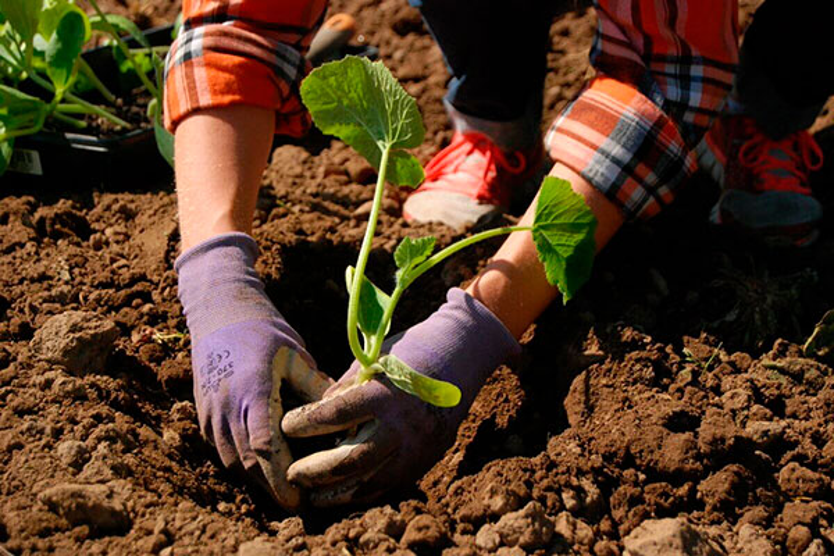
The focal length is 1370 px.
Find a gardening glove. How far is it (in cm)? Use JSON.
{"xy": [243, 362], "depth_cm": 105.9}
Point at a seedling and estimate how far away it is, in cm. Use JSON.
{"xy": [384, 146], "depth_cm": 113.5}
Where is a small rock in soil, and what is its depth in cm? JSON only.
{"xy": [88, 506], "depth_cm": 100.1}
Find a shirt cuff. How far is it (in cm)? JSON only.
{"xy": [623, 146], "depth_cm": 116.3}
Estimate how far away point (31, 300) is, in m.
1.218
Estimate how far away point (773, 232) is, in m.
1.352
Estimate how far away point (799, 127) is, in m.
1.428
